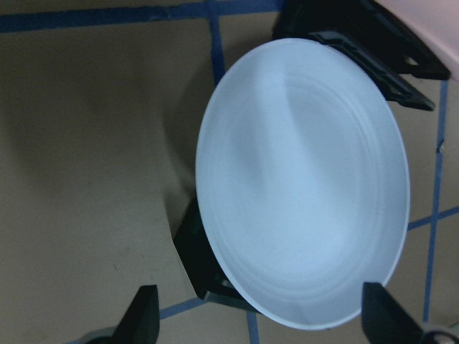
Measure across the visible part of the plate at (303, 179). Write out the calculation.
True size ≈ 20.7 cm
Edges: (302, 39), (302, 328)
Size in pixels = 328 - 39 = 289 px
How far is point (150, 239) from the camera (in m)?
0.259
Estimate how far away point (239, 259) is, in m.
0.247
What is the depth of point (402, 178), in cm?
28.0
